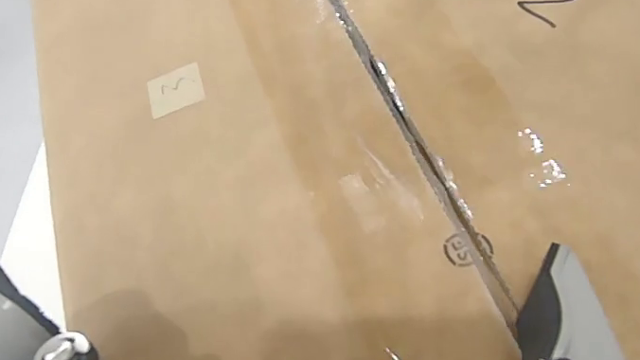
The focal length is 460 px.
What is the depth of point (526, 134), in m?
0.14
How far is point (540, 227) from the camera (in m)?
0.12
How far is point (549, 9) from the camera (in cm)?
15.7
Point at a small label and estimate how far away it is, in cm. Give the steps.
Position in the image: (173, 88)
Edges: (148, 101), (201, 80)
Size in the image = sqrt((201 - 148)^2 + (101 - 80)^2) = 57 px
True size ≈ 2.1 cm
Depth = focal length * true size / size in the image = 460 * 2.1 / 57 = 16.9 cm
